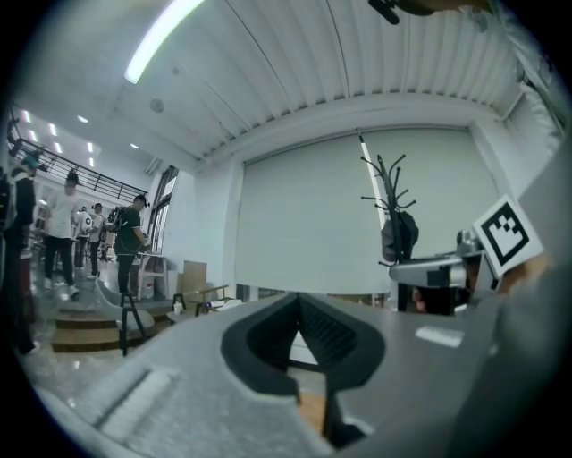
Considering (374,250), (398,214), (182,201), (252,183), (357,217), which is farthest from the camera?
(182,201)

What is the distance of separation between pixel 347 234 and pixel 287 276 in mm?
721

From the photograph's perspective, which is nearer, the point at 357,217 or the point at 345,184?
the point at 357,217

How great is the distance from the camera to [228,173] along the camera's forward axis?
1793 mm

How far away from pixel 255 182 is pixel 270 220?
0.632m

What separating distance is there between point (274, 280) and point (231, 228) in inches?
33.65

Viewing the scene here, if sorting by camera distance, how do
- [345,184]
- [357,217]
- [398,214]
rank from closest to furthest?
1. [398,214]
2. [357,217]
3. [345,184]

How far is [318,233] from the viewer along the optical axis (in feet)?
4.257

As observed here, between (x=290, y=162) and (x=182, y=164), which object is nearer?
(x=290, y=162)

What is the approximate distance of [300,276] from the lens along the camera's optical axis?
1.273m

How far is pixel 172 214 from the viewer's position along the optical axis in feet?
7.948

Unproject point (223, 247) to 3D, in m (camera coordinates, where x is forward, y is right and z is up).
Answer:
(1.524, -0.796, -0.269)

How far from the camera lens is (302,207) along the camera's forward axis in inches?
56.11

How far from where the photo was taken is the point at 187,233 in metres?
1.947

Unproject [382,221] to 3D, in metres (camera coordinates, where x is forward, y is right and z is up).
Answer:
(1.091, 0.840, 0.034)

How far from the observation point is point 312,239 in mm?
1311

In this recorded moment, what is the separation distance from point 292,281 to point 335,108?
6.358 ft

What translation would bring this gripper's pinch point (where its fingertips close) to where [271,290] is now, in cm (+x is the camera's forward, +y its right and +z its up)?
(142.8, -23.3, -74.0)

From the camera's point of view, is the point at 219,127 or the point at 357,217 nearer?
the point at 357,217

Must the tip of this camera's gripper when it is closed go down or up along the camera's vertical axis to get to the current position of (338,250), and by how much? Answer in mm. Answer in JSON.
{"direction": "down", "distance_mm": 184}

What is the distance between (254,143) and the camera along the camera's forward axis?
1.702m

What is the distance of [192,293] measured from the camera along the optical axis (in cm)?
127.8

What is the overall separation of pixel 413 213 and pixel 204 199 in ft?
8.774

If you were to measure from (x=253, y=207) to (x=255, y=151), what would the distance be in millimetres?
869

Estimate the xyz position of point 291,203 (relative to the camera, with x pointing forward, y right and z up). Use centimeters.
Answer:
(148.8, 2.3, 24.1)

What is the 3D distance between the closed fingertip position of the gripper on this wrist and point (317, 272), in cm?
120.3

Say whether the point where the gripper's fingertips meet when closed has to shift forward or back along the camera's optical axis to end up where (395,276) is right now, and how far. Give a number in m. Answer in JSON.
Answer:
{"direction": "forward", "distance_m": 0.055}
